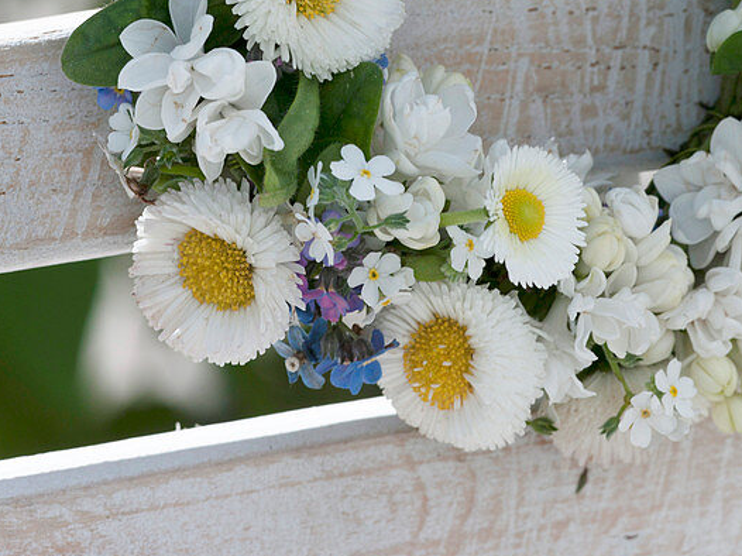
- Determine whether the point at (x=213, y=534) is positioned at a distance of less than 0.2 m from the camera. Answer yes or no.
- No.
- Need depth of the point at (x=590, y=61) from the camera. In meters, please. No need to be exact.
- About 0.40 m.
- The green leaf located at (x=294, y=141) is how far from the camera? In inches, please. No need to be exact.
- About 14 in.
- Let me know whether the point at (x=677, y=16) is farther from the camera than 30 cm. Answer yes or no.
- Yes.
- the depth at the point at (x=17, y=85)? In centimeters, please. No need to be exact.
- About 38 cm.
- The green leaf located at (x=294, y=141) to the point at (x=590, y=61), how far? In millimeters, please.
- About 66 mm.
